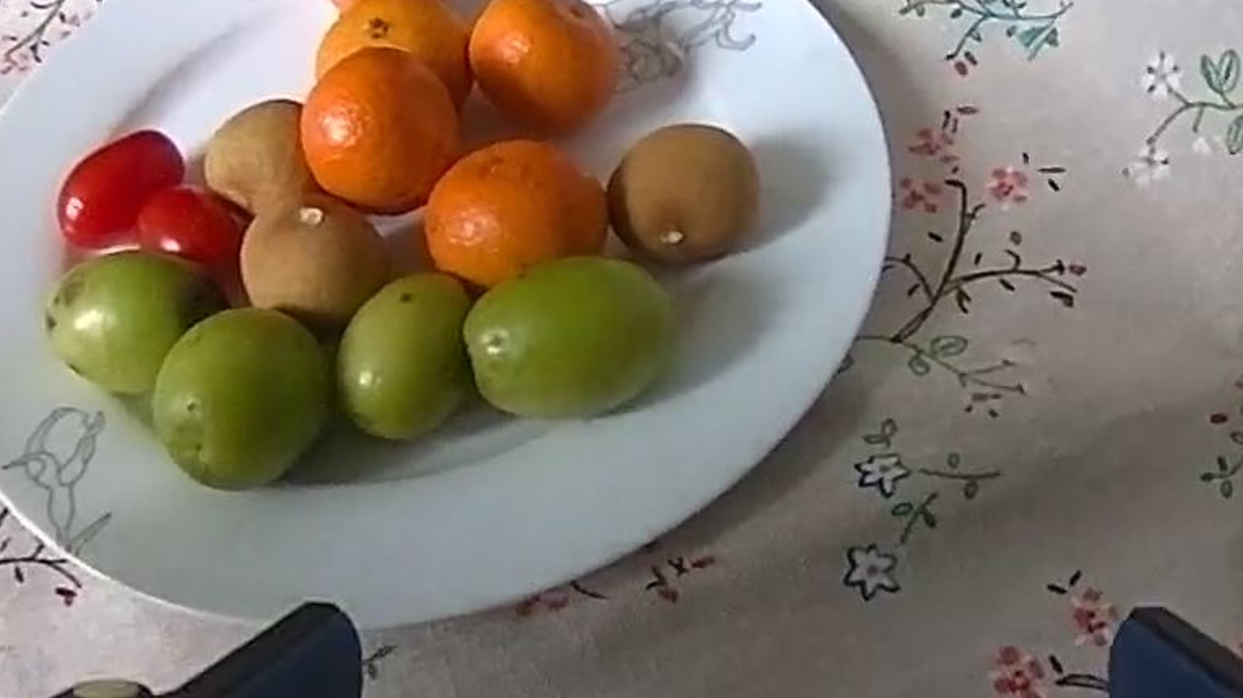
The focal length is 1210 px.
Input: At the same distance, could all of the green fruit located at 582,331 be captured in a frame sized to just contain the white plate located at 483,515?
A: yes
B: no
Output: A
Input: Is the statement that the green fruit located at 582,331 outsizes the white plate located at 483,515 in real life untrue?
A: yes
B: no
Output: A
